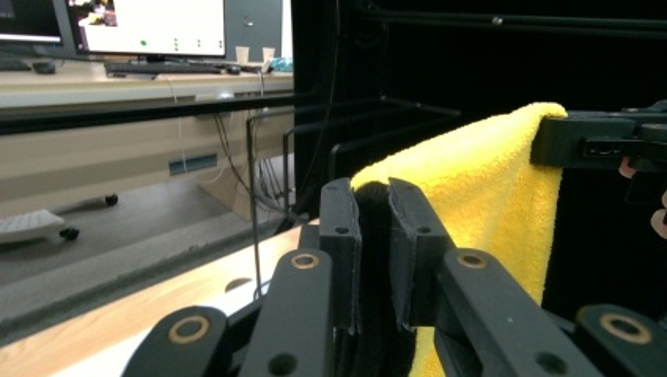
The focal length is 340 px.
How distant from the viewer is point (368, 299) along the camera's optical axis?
0.092 meters

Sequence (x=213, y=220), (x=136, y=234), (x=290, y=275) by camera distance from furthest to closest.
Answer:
(x=213, y=220) > (x=136, y=234) > (x=290, y=275)

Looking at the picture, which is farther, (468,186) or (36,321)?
(36,321)

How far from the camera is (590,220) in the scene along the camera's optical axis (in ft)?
3.127

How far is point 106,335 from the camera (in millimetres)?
409

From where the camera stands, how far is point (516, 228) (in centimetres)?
18.0

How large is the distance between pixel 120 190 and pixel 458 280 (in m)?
1.516

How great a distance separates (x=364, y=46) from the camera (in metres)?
1.406

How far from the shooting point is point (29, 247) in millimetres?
1466

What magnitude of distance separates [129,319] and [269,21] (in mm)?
5119

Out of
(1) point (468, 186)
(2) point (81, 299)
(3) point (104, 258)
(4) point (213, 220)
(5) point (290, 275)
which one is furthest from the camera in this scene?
(4) point (213, 220)

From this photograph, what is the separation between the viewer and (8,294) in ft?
4.035

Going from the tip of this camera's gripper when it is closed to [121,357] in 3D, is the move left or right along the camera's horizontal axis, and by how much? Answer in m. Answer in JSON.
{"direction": "left", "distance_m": 0.239}

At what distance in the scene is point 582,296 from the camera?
101.7cm

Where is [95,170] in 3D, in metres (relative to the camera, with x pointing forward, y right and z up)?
(1.226, -0.864, 0.066)

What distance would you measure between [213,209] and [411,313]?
6.364 ft

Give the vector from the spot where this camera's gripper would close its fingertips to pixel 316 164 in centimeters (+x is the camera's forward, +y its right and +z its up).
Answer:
(144.6, -8.7, 12.0)

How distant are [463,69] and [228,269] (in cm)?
102.2

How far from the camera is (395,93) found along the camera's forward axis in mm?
1390

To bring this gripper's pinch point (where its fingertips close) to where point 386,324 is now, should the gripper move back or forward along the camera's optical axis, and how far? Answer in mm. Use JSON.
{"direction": "back", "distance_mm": 22}

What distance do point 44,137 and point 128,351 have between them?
1063 mm

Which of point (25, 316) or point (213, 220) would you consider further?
point (213, 220)

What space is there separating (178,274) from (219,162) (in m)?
0.515

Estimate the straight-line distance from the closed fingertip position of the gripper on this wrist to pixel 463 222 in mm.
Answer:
52

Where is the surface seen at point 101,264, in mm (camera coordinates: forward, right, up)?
(1401, -962, -315)

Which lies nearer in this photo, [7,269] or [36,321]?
[36,321]

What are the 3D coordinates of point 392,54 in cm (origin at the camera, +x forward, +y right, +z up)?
(135.7, 23.3, 53.7)
